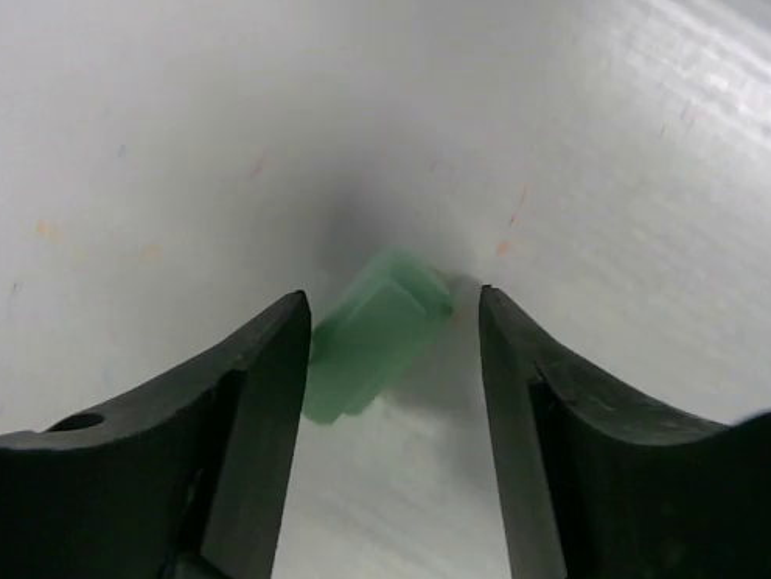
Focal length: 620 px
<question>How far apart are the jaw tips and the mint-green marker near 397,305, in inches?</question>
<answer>0.1 in</answer>
